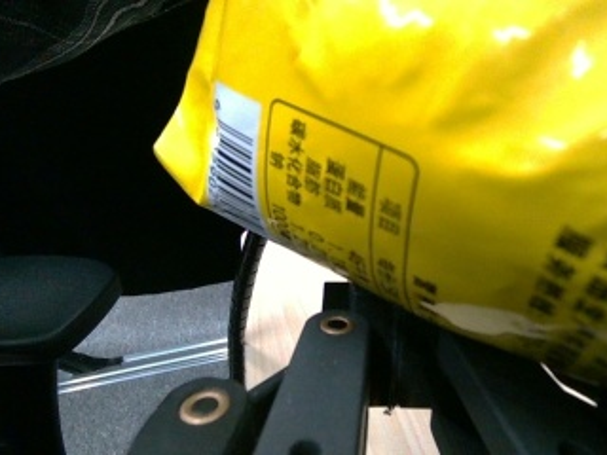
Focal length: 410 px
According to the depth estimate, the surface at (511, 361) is 6.4 cm from the camera.
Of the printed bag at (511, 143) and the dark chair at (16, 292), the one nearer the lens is the printed bag.
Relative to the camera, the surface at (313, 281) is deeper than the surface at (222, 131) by 25.6 cm.
